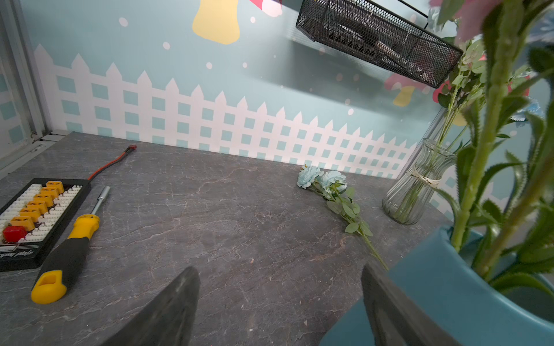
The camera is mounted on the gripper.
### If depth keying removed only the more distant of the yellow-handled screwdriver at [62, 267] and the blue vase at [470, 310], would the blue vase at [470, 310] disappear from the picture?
no

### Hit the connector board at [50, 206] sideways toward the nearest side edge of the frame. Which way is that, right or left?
left

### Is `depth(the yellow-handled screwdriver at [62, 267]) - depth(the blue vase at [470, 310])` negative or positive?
positive

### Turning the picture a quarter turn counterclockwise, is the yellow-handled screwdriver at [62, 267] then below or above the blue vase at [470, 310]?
below

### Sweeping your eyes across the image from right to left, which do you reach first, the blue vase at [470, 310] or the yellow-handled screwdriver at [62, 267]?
the blue vase

